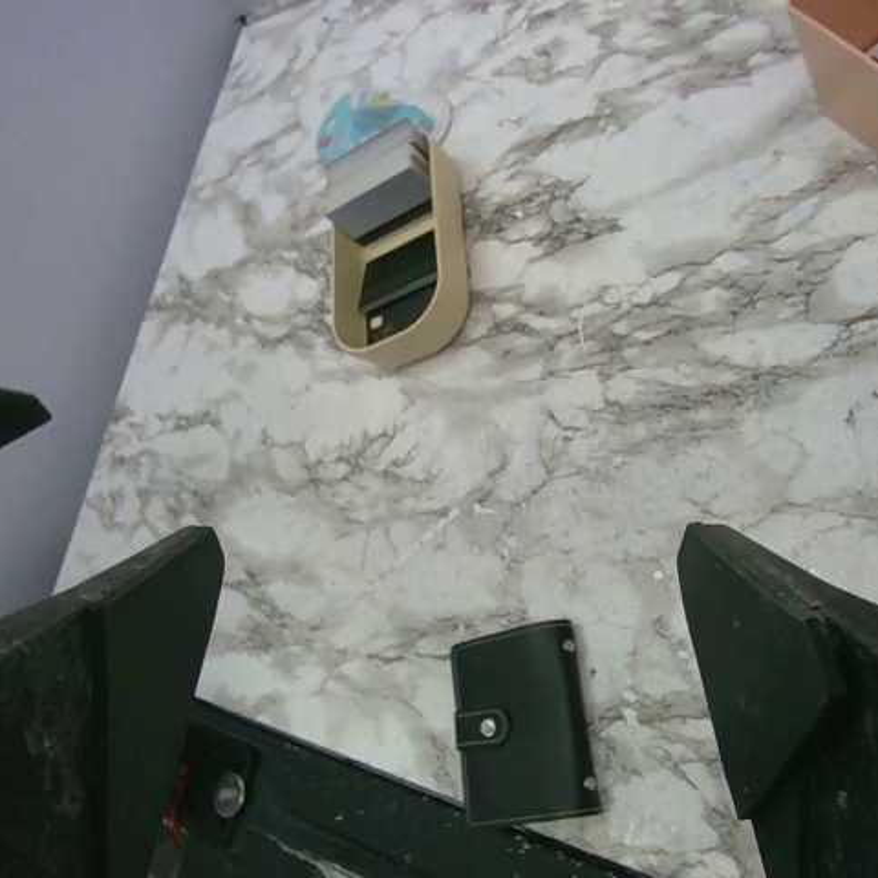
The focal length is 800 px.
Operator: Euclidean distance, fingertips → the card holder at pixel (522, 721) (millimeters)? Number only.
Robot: 323
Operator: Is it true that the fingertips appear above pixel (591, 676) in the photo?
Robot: yes
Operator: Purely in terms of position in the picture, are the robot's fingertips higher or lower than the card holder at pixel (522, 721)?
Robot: higher
